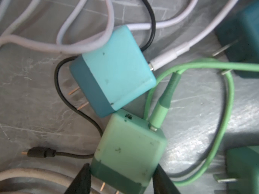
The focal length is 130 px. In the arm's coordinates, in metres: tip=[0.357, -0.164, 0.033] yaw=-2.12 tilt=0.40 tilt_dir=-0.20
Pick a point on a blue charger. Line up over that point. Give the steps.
Blue charger: pixel (117, 69)
Where the gripper would land: (121, 171)
Error right in the picture ≈ -0.001 m
Error up in the picture ≈ 0.069 m
Picture right, in the arm's axes = (cos(yaw), sin(yaw)) = (cos(-2.12), sin(-2.12)) = (-0.522, -0.853)
Picture up, in the arm's axes = (-sin(yaw), cos(yaw)) = (0.853, -0.522)
Move = error right * picture right + error up * picture up = -0.001 * (-0.522, -0.853) + 0.069 * (0.853, -0.522) = (0.059, -0.035) m
New position = tip + move = (0.357, -0.164) + (0.059, -0.035) = (0.416, -0.199) m
Distance to move = sqrt(0.059^2 + (-0.035)^2) = 0.069 m
Lined up before moving (within 0.02 m)? 0.069 >= 0.02, so no
